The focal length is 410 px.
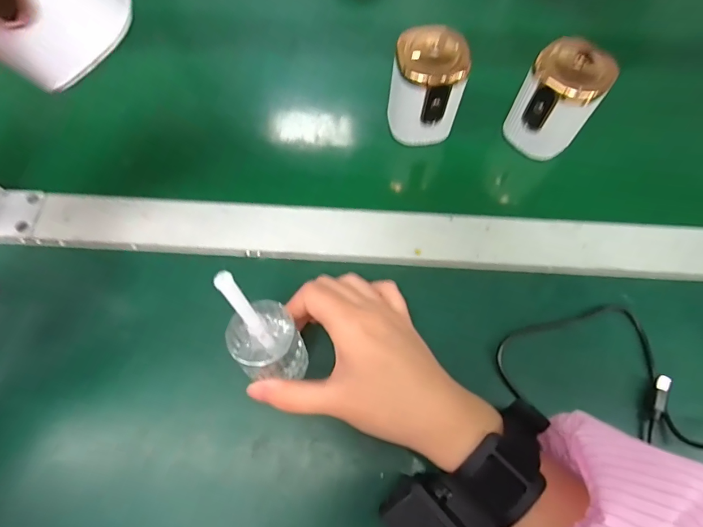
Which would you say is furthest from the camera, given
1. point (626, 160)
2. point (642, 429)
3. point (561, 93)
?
point (626, 160)

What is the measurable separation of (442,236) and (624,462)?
183 mm

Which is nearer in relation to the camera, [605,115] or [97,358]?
[97,358]

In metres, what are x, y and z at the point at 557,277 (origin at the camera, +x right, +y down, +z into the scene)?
(0.156, 0.010, 0.312)

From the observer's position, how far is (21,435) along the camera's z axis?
0.911ft

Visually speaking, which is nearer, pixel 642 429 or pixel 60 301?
pixel 642 429

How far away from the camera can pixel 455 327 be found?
0.297 meters

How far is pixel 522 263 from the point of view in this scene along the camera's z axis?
31.5 centimetres

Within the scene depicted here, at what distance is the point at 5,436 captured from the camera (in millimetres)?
277

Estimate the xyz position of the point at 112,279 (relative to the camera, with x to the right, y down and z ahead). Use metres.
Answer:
(-0.184, 0.012, 0.320)

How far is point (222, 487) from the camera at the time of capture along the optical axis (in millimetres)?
256

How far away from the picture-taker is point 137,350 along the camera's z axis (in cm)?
29.9

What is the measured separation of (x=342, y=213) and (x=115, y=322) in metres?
0.189

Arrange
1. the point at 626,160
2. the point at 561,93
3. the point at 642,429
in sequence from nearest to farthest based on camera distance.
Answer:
the point at 642,429 < the point at 561,93 < the point at 626,160

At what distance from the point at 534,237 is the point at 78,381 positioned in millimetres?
353

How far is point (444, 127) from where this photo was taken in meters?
0.351

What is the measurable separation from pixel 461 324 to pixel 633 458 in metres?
0.131

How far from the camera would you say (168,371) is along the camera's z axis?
29.1 cm

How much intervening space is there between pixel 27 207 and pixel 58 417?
0.538ft

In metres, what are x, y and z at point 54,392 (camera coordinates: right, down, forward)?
(-0.207, 0.090, 0.287)

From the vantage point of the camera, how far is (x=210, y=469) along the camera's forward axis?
260 millimetres

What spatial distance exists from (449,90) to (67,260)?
32.0 cm

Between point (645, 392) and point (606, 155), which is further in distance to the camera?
point (606, 155)
